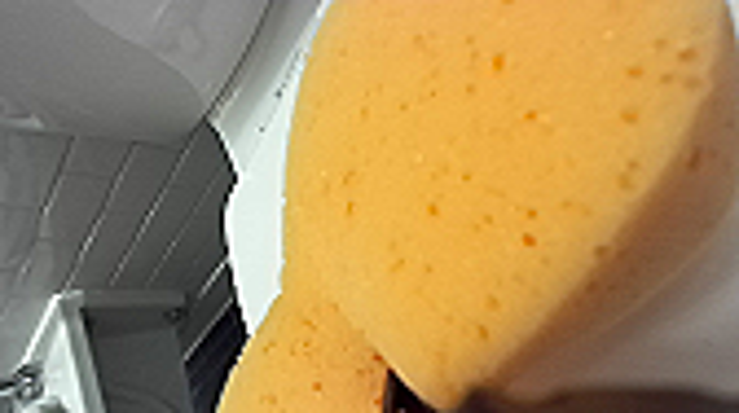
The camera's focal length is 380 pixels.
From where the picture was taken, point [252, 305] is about 295 millimeters away.
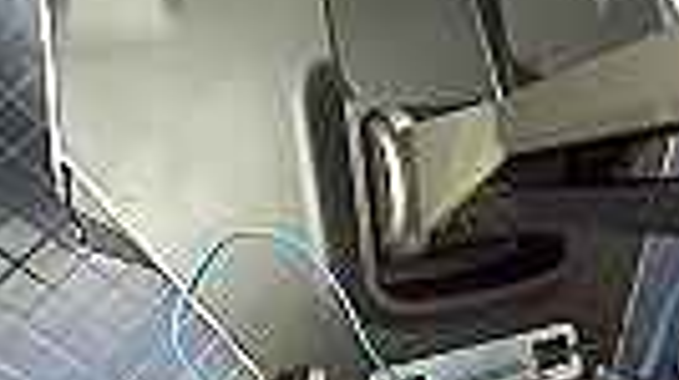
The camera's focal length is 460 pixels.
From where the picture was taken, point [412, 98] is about 457 millimeters away.
